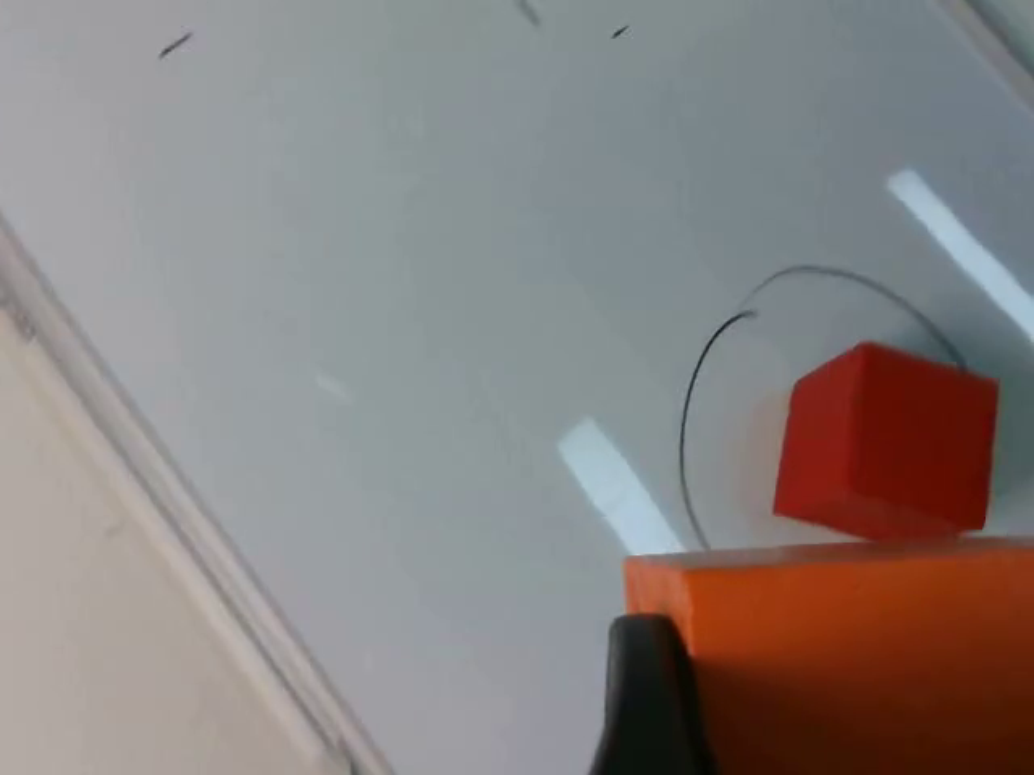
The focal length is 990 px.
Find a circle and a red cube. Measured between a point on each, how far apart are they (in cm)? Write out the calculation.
Circle: pixel (693, 406), depth ≈ 36.4 cm
Red cube: pixel (886, 438), depth ≈ 31.3 cm
Gap in the image plane ≈ 5.2 cm
Depth gap = 36.4 - 31.3 = 5.1 cm
Total distance = sqrt(gap in the image plane^2 + depth gap^2) = sqrt(5.2^2 + 5.1^2) = 7.3 cm
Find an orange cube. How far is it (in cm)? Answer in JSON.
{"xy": [840, 654], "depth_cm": 10.5}
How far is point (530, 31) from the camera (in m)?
0.397
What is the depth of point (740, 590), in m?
0.107
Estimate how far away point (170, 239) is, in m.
0.352
